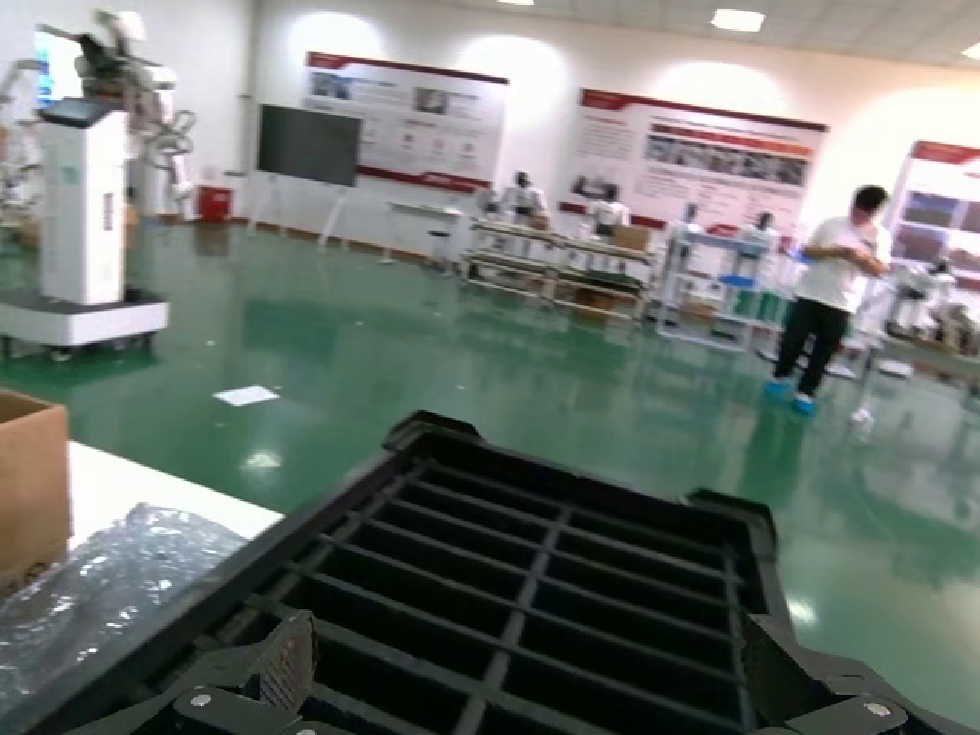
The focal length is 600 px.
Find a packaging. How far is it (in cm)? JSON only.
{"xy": [35, 512], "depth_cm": 45.5}
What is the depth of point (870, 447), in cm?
418.3
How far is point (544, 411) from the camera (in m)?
3.609
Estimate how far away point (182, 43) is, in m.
6.569
